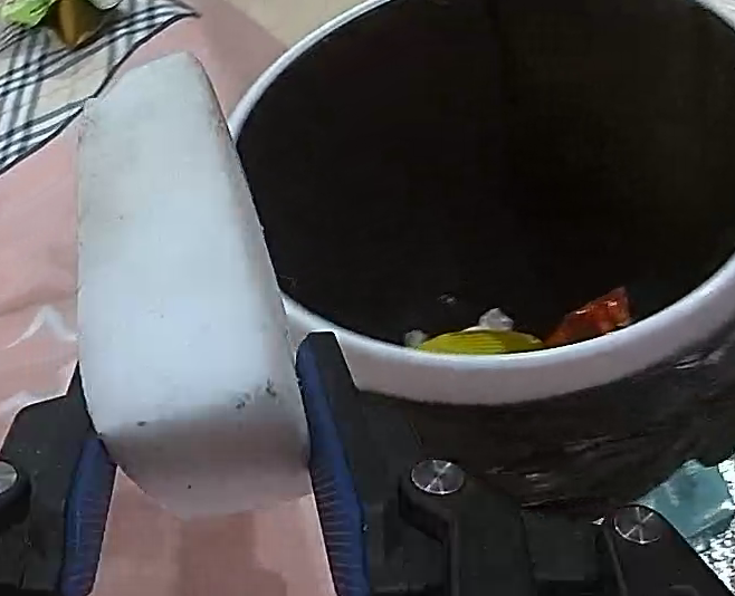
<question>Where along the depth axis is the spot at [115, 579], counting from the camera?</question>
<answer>16.8 centimeters.</answer>
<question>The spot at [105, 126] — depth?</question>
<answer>11.6 centimeters.</answer>
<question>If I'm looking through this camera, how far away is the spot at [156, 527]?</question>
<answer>17.7 centimeters.</answer>
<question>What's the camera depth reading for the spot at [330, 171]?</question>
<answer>28.8 centimeters.</answer>
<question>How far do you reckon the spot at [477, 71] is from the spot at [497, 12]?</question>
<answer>3.0 centimeters.</answer>
